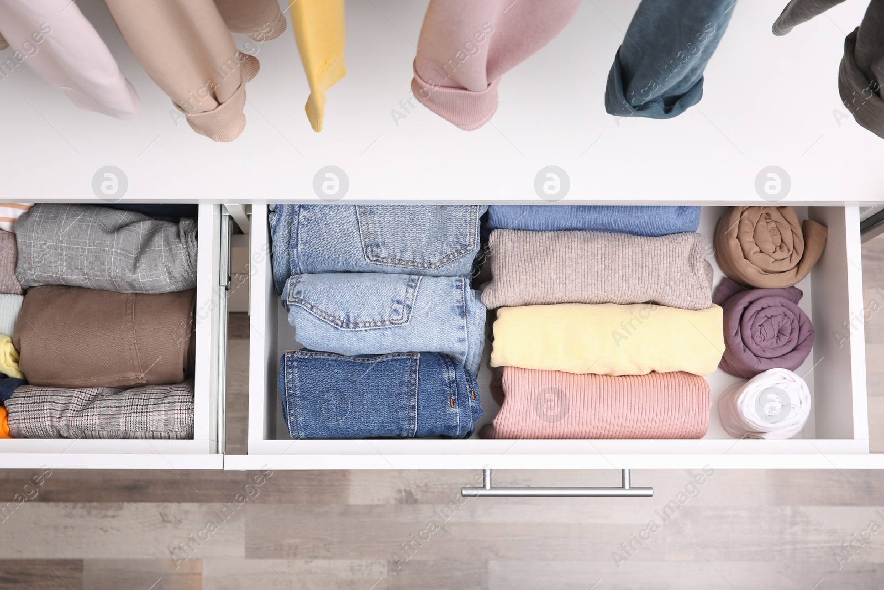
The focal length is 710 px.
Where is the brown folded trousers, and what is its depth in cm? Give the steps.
Location: (104, 338)
Endpoints: (12, 336), (193, 336)
Span in pixels = 193 - 12 = 181 px
Physical span ≈ 19.4 cm
Distance = focal length · physical span / span in pixels = 710 · 19.4 / 181 = 76.1 cm
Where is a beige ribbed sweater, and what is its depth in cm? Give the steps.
Location: (596, 268)
Endpoints: (490, 266), (711, 271)
Span in pixels = √((711 - 490)² + (271 - 266)²) = 221 px
Physical span ≈ 23.6 cm
Distance = focal length · physical span / span in pixels = 710 · 23.6 / 221 = 75.8 cm
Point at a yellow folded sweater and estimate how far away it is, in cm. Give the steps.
Location: (608, 339)
Endpoints: (495, 337), (723, 340)
Span in pixels = √((723 - 495)² + (340 - 337)²) = 228 px
Physical span ≈ 24.1 cm
Distance = focal length · physical span / span in pixels = 710 · 24.1 / 228 = 75.0 cm
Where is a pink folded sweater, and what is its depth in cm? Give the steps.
Location: (599, 406)
Endpoints: (493, 395), (710, 406)
Span in pixels = √((710 - 493)² + (406 - 395)²) = 217 px
Physical span ≈ 23.4 cm
Distance = focal length · physical span / span in pixels = 710 · 23.4 / 217 = 76.6 cm
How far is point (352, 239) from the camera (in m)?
0.759
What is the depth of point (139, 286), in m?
0.776
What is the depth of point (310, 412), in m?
0.746
